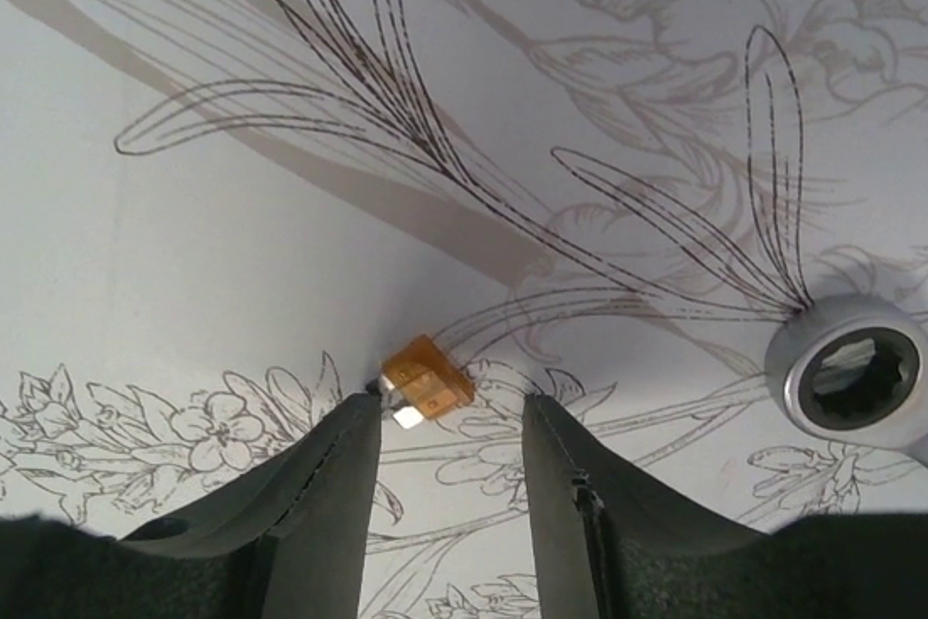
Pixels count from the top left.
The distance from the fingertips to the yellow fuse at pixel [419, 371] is 1.0 centimeters.
